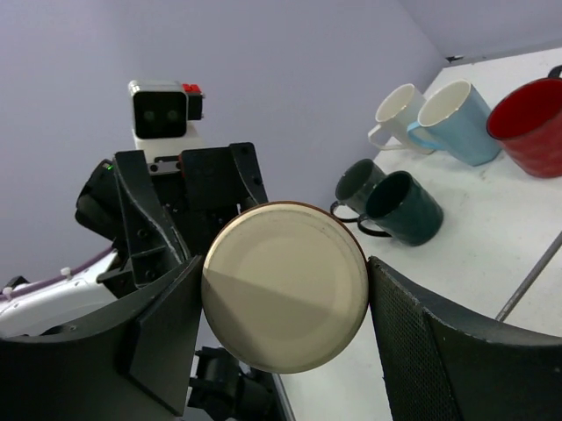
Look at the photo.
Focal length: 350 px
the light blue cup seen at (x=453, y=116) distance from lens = 45.4 cm
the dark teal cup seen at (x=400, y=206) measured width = 11.2 cm
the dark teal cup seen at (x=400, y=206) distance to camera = 47.7 cm
